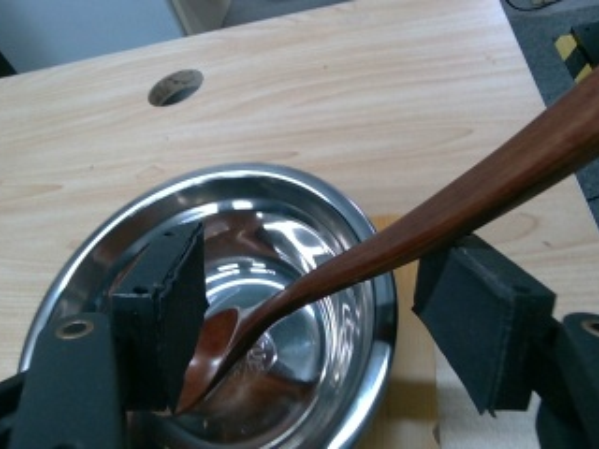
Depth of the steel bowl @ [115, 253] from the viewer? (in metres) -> about 0.174 m
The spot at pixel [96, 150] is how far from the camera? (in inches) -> about 12.0 in
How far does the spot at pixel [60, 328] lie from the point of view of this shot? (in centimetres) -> about 6.5 cm
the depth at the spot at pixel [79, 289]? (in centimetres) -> about 16.3 cm
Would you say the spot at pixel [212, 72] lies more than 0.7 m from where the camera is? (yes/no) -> no
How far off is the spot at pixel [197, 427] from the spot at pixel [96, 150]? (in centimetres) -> about 23.2 cm
